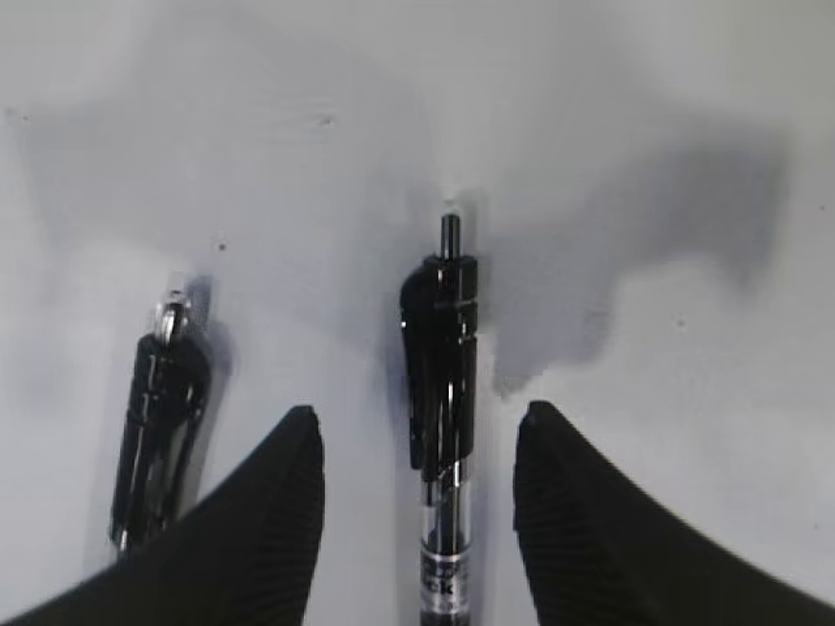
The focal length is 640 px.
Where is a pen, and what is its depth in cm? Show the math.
Pixel: (439, 309)
Edges: (410, 419), (472, 419)
Apparent size = 472 - 410 = 62 px
Real size ≈ 1.3 cm
Distance from the camera = focal length * real size / apparent size = 640 * 1.3 / 62 = 13.4 cm
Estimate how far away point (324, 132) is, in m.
0.129
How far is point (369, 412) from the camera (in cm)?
14.5
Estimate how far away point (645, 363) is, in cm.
13.9
